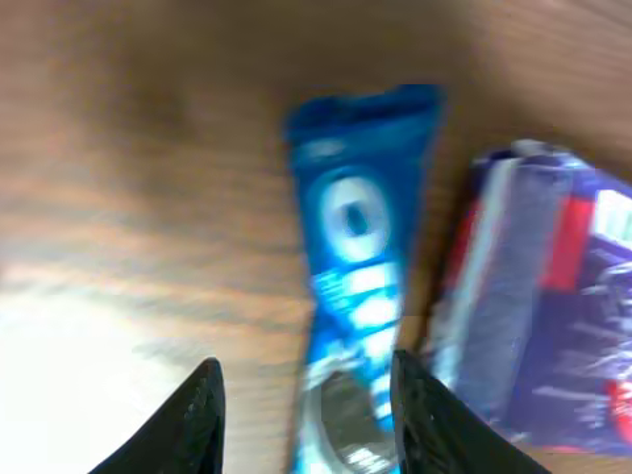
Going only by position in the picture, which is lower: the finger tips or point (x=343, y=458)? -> point (x=343, y=458)
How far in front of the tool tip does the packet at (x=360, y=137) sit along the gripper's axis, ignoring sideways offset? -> 96mm
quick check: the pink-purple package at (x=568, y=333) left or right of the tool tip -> right
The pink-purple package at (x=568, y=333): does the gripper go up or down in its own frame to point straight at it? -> down
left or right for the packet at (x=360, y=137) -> right
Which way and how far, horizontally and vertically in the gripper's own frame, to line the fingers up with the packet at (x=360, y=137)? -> 24mm to the right / 36mm up
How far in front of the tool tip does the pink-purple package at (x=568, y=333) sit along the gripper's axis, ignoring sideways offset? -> 70mm
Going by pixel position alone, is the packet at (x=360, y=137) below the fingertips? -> no
